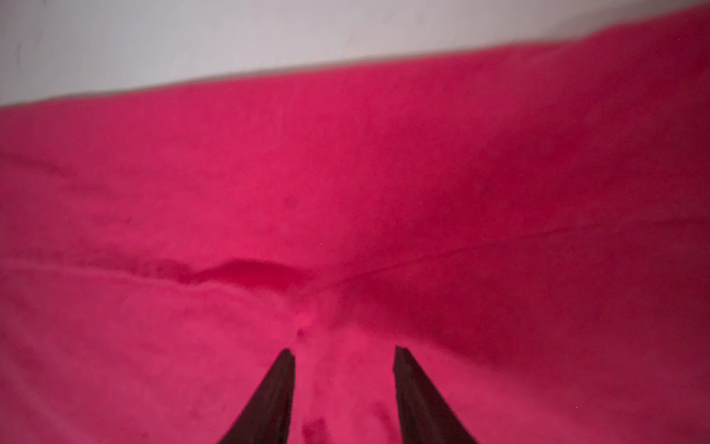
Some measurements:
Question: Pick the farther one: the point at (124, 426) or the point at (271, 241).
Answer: The farther one is the point at (124, 426).

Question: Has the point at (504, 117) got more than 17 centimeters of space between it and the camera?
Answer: No.

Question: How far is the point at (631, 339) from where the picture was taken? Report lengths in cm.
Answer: About 10.5 centimeters from the camera.

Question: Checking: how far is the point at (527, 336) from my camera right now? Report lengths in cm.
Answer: That's 11.5 centimeters.

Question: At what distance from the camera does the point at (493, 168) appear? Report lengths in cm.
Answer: It's about 11.8 centimeters away.

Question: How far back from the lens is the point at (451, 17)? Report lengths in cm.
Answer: It's roughly 12.6 centimeters from the lens.

